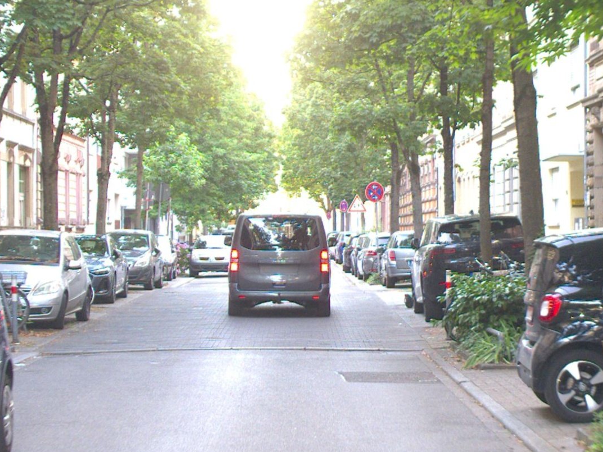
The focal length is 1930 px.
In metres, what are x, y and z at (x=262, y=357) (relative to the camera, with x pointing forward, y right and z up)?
(24.37, -0.50, -1.66)

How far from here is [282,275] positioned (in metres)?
34.0

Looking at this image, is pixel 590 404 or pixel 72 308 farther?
pixel 72 308

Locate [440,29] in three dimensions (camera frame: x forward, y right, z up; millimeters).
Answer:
(36056, 2600, 3656)

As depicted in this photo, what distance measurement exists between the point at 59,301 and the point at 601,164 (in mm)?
15797

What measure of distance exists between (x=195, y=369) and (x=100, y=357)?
3.40 metres

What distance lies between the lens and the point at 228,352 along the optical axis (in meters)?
25.7

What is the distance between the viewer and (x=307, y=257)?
33987mm

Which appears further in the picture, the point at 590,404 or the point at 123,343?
the point at 123,343

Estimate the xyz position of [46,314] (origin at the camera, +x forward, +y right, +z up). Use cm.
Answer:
(2984, -394, -137)

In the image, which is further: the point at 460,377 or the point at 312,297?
the point at 312,297

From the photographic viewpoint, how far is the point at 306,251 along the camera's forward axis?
34.0 meters

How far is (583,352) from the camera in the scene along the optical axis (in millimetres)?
15594

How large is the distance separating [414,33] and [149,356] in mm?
12817

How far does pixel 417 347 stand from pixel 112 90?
72.2 ft

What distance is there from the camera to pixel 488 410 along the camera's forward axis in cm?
1736

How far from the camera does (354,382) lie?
2043 cm

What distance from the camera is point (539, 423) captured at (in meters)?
15.8

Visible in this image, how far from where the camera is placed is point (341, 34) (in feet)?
124

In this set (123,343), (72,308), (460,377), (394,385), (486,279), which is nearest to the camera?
(394,385)

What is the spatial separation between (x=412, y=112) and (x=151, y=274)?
27.6 ft

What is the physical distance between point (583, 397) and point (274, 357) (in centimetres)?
939

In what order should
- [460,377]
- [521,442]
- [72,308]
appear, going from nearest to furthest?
[521,442] < [460,377] < [72,308]
